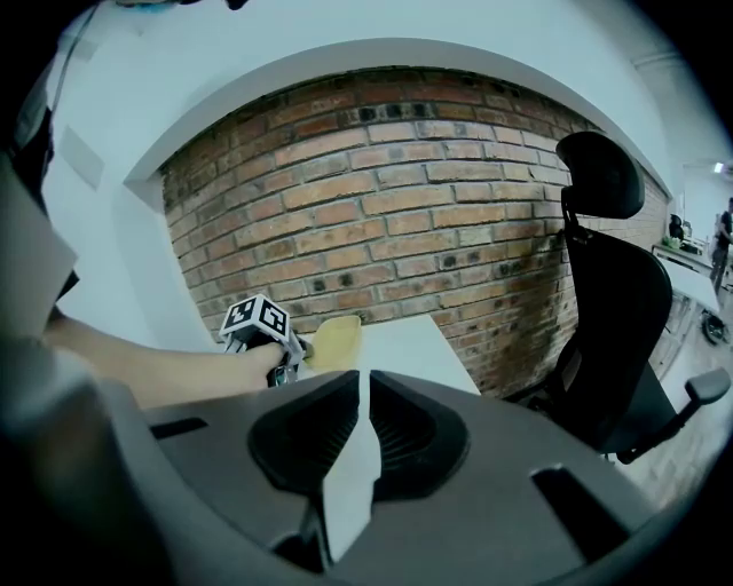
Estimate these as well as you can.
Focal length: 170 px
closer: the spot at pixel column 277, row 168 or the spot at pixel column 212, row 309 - The spot at pixel column 277, row 168
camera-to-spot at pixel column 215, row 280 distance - 45.6 cm
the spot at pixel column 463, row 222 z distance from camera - 40.8 cm
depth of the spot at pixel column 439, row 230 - 42.1 cm
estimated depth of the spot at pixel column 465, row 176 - 36.7 cm
